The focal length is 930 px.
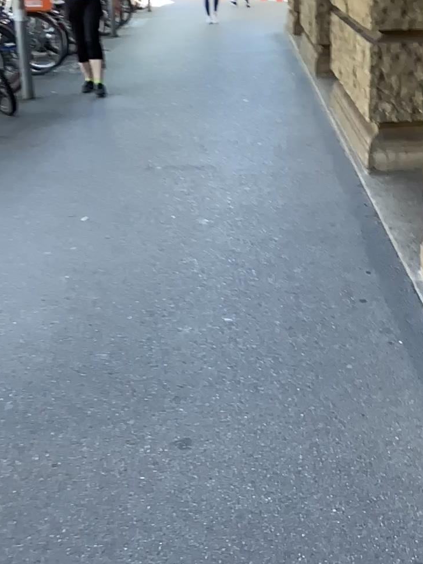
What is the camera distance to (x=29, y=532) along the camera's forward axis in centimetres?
233

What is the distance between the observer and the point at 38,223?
4.79 m

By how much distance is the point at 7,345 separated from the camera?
339cm

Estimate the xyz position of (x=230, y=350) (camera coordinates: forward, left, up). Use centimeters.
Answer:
(323, -7, -23)

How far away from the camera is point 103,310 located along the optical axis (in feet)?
12.0

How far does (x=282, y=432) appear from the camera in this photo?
8.79ft

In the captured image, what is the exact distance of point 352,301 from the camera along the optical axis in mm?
3541

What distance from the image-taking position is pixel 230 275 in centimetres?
390

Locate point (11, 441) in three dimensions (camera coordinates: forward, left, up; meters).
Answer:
(2.74, 0.57, -0.46)

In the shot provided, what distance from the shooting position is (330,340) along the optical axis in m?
3.23

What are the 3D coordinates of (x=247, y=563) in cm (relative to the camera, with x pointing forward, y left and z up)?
(214, -8, -64)

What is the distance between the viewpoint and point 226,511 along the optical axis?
2.34 m
